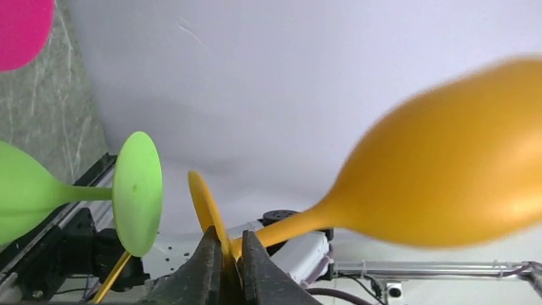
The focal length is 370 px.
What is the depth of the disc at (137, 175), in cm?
21.8
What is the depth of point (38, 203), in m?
0.232
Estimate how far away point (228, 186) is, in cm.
85.1
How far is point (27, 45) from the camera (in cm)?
12.6
